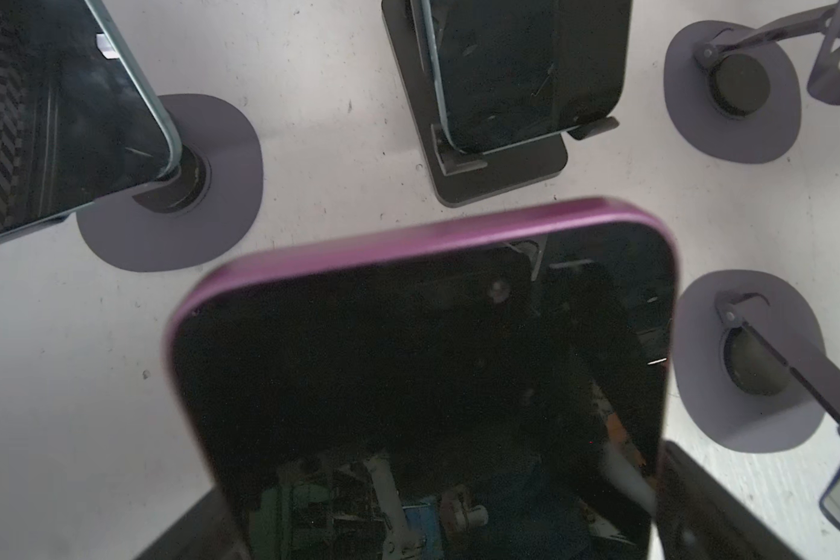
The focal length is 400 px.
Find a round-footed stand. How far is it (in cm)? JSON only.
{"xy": [139, 239], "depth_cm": 18.9}
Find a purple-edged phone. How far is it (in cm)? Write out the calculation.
Position in the image: (420, 382)
Endpoints: (184, 409), (666, 374)
Apparent size = sqrt((666 - 184)^2 + (409 - 374)^2) = 483 px
Physical size ≈ 7.9 cm
Distance = focal length * physical size / apparent size = 400 * 7.9 / 483 = 6.5 cm
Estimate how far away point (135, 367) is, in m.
0.178
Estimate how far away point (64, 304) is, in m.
0.180
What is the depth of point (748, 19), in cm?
24.9
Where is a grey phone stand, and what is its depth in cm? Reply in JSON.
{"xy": [730, 75], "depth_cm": 22.9}
